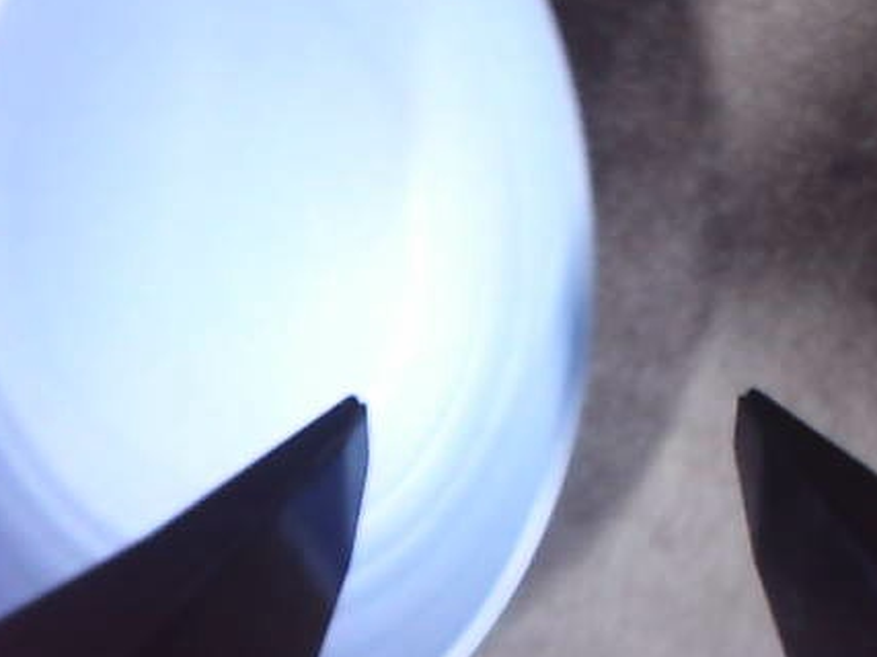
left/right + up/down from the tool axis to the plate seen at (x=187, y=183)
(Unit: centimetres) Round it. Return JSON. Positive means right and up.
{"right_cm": -8, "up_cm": 1}
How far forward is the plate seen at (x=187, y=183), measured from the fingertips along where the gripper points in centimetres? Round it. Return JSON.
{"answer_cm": 8}
